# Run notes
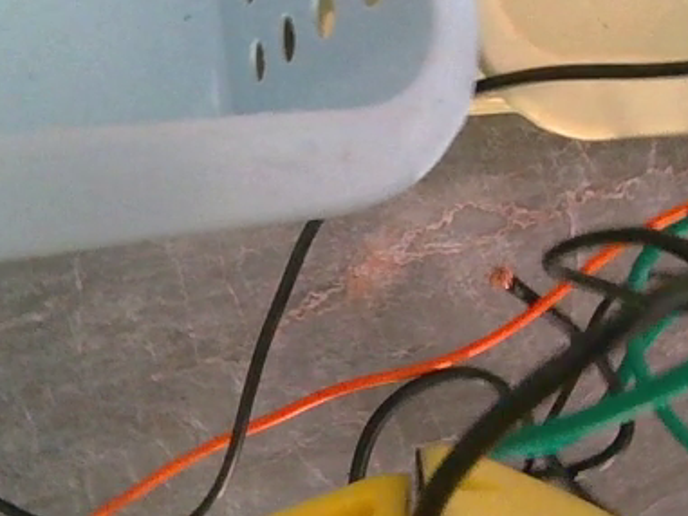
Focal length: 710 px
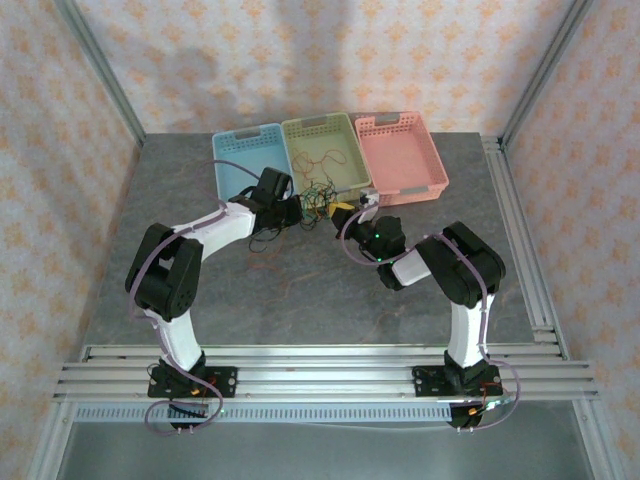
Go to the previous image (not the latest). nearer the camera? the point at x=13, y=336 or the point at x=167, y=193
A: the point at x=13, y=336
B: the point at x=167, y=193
B: the point at x=167, y=193
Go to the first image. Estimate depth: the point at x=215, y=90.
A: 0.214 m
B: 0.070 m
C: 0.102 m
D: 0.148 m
D: 0.148 m
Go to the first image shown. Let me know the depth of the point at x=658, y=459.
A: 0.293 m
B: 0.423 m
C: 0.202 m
C: 0.202 m
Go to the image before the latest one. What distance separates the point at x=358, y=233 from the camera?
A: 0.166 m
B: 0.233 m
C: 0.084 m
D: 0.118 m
A: 0.166 m
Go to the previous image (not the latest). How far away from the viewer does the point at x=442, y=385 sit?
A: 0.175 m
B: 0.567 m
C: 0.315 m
A: 0.175 m
